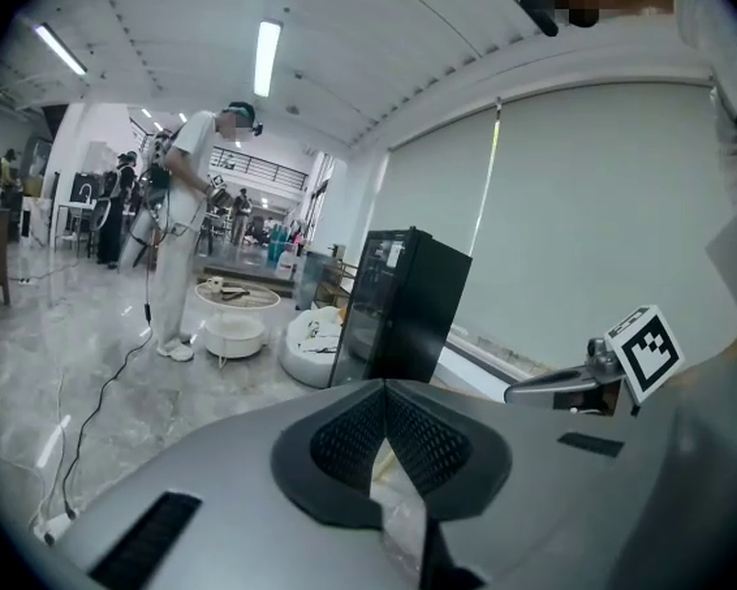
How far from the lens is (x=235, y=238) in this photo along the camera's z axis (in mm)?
4605

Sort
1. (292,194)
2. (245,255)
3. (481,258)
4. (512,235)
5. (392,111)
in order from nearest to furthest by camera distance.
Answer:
(512,235) → (481,258) → (392,111) → (245,255) → (292,194)

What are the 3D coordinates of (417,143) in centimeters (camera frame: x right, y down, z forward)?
(56.3, -182.4, 196.4)

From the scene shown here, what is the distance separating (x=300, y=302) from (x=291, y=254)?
1.103 meters

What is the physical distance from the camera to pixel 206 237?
298.3 centimetres

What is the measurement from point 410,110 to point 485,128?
101.5 centimetres

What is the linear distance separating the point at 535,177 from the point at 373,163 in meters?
2.218

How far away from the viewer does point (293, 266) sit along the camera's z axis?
10.829 ft

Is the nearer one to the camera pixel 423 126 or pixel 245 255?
pixel 423 126

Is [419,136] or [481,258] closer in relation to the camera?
[481,258]

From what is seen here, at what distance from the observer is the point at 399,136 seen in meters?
2.118

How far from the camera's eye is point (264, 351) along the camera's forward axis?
1476mm

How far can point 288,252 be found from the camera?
3.254 metres

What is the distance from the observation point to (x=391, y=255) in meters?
0.766

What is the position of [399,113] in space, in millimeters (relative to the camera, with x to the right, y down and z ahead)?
(341, -2245, 1888)

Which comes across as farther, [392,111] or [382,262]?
[392,111]

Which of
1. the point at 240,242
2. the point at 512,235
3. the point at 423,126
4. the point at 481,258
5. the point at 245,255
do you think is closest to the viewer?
the point at 512,235

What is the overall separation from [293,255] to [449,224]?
264.5 centimetres

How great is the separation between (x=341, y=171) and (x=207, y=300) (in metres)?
3.589

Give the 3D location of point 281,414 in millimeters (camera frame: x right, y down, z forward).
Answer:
(-36, 49, 71)

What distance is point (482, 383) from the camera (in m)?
1.011

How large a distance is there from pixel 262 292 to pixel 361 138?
2989 mm

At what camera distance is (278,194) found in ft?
19.765
